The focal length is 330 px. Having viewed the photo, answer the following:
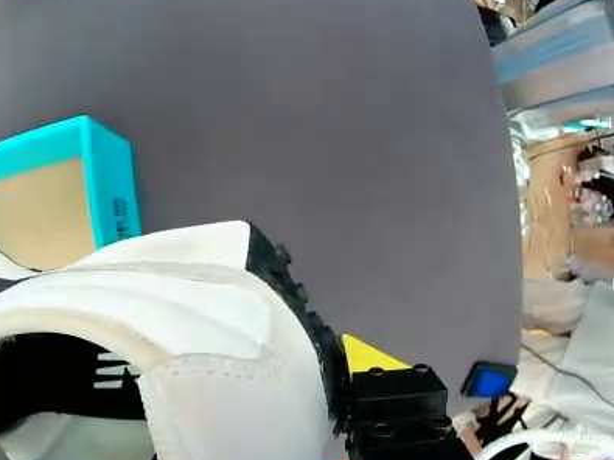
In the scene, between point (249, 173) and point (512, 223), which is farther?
point (512, 223)

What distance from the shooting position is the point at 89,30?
34.5cm

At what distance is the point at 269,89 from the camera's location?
420 mm

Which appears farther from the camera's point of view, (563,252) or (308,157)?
(563,252)

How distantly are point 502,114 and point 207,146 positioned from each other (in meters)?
0.527

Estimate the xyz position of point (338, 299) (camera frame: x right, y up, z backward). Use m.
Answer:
(0.045, -0.100, -0.467)

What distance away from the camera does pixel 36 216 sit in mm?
350

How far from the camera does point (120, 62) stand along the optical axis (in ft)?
1.200

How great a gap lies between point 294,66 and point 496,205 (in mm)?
422

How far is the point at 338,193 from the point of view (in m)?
0.454

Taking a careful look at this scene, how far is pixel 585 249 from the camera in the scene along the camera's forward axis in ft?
5.042

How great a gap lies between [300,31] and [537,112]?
2.575 feet

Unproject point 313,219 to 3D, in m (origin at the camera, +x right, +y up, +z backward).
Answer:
(0.008, 0.014, -0.449)

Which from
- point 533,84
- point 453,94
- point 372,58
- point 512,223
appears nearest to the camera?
point 372,58

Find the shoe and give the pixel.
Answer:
(131, 345)

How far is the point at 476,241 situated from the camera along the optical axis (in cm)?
52.0

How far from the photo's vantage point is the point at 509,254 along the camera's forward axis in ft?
1.780

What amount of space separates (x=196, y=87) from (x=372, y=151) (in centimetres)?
26.5
